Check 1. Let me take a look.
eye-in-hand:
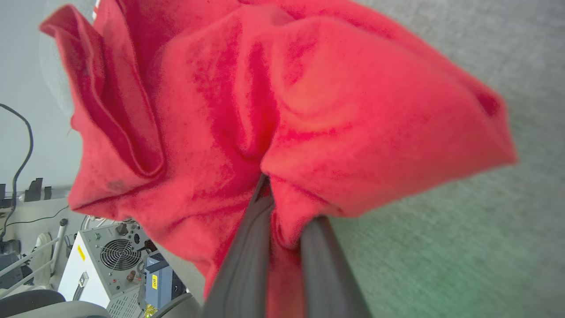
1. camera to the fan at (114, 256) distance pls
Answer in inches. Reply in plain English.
In camera coordinates, the fan at (114, 256) has a depth of 26.8 inches.
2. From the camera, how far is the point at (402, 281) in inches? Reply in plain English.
The depth of the point at (402, 281) is 3.3 inches.
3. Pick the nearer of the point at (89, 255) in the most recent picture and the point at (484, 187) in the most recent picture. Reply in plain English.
Looking at the point at (89, 255) in the most recent picture and the point at (484, 187) in the most recent picture, the camera sits closer to the point at (484, 187) in the most recent picture.
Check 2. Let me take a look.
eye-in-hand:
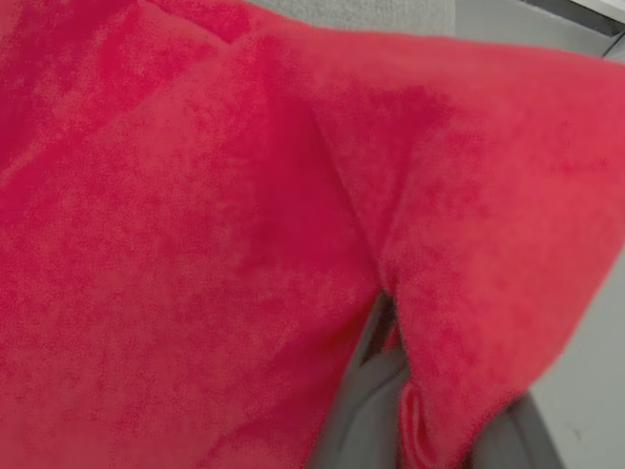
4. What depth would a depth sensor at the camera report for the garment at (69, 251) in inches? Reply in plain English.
From the look of it, the garment at (69, 251) is 5.9 inches from the camera.
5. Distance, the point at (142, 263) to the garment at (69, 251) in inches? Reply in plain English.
The actual distance between the point at (142, 263) and the garment at (69, 251) is close to 0.7 inches.
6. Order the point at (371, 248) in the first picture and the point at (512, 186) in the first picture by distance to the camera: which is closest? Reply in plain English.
Comparing the point at (371, 248) in the first picture with the point at (512, 186) in the first picture, the nearer to the camera is the point at (512, 186) in the first picture.
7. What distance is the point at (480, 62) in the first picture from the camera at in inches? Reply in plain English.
The point at (480, 62) in the first picture appears at a camera distance of 2.8 inches.
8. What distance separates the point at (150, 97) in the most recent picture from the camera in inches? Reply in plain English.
The point at (150, 97) in the most recent picture sits 5.9 inches from the camera.
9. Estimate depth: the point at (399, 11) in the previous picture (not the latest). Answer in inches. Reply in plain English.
The range from the camera to the point at (399, 11) in the previous picture (not the latest) is 3.2 inches.
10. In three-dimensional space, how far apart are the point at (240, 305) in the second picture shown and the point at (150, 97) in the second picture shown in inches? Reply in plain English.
The point at (240, 305) in the second picture shown and the point at (150, 97) in the second picture shown sit about 2.4 inches from each other.
